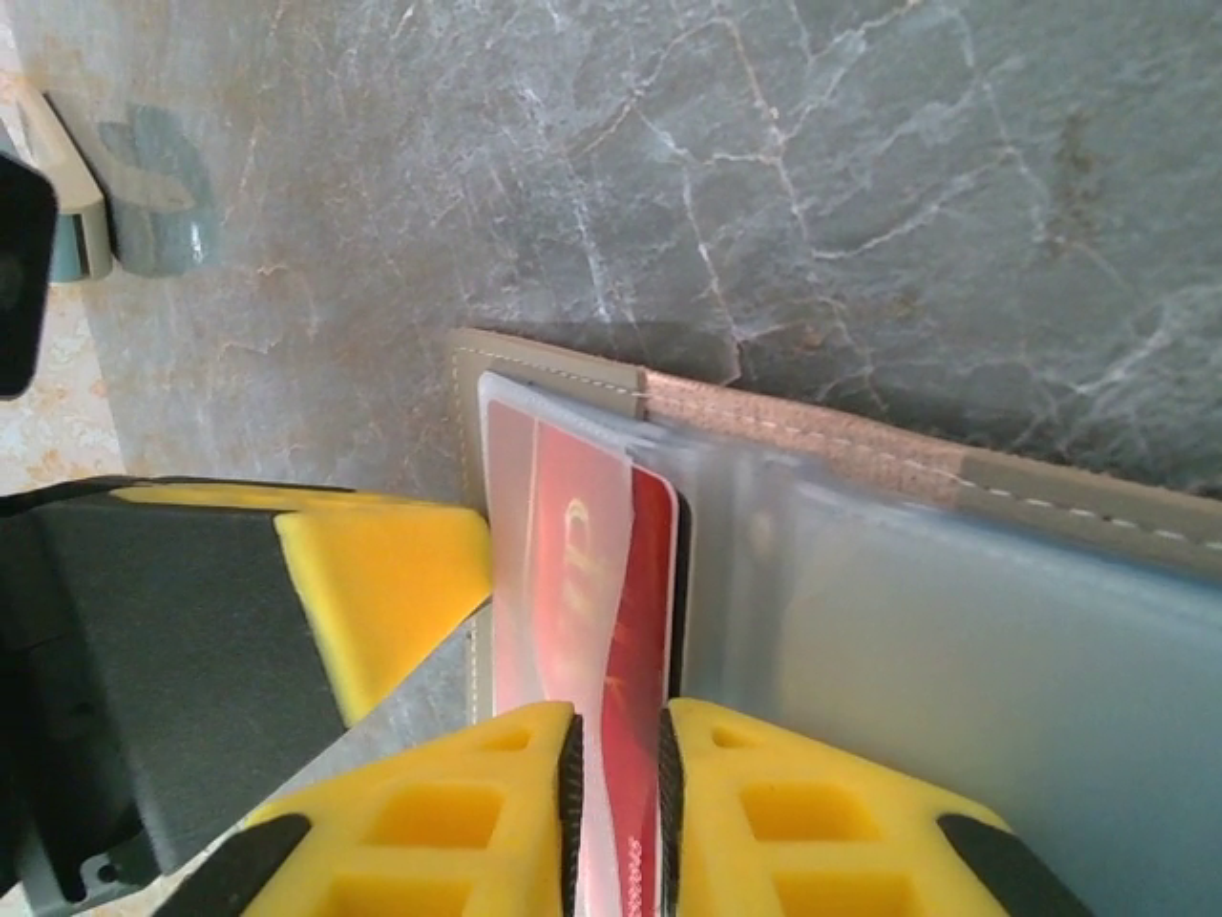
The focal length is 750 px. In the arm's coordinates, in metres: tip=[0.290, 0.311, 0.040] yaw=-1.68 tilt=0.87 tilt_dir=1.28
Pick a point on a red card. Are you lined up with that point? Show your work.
Red card: pixel (583, 520)
Going straight down, the gripper lands at: (668, 706)
Gap right in the image ≈ -0.019 m
Gap up in the image ≈ 0.019 m
Image right, in the arm's axes = (cos(yaw), sin(yaw)) = (cos(-1.68), sin(-1.68)) = (-0.109, -0.994)
Image up, in the arm's axes = (-sin(yaw), cos(yaw)) = (0.994, -0.109)
Move = gap right × image right + gap up × image up = -0.019 × (-0.109, -0.994) + 0.019 × (0.994, -0.109) = (0.021, 0.017) m
Goal = tip + move = (0.290, 0.311) + (0.021, 0.017) = (0.311, 0.328) m
Length of the move = √(0.021² + 0.017²) = 0.027 m
Lined up (within 0.02 m)? 0.027 ≥ 0.02, so no
